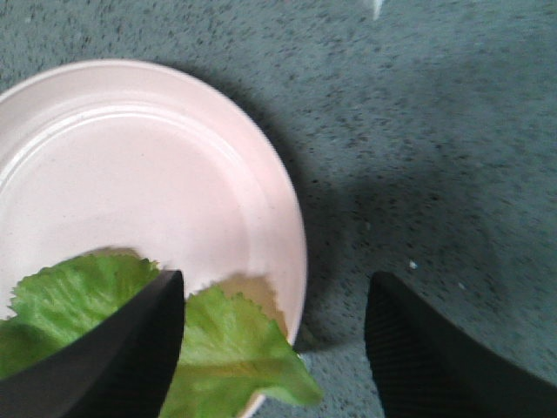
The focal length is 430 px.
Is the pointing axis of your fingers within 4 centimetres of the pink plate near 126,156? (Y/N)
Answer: N
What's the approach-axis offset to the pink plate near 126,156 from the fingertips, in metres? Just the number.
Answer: 0.129
